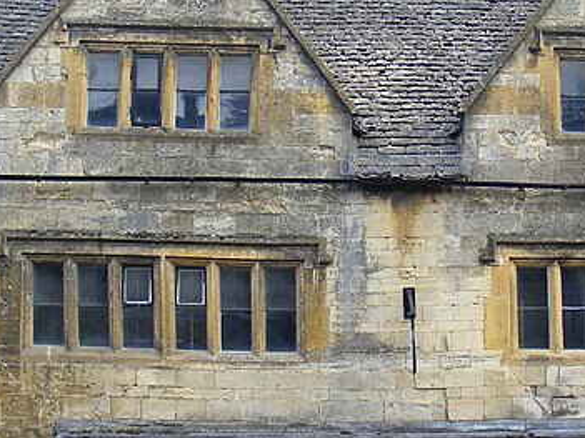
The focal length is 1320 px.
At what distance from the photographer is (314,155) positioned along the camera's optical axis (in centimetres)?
1743

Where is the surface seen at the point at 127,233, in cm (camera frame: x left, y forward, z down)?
(212, 1733, 20)

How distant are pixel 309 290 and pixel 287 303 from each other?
0.37m

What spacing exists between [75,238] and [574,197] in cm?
653

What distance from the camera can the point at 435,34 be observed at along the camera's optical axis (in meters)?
19.6

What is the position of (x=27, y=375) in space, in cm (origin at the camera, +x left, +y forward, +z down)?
(340, 1729, 202)

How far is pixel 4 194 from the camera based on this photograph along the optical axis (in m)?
17.5

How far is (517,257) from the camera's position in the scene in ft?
56.7

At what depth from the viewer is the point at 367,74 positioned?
18.9 meters

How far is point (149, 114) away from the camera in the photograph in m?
17.7

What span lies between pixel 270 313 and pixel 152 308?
154cm

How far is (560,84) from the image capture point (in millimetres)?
17621

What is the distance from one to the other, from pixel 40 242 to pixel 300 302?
3429 millimetres

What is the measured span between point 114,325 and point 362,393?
3337 mm

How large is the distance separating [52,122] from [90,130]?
50 cm

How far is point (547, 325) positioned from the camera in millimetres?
17335

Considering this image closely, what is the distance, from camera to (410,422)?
1696 centimetres

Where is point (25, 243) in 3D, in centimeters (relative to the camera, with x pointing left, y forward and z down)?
(342, 1741, 33)
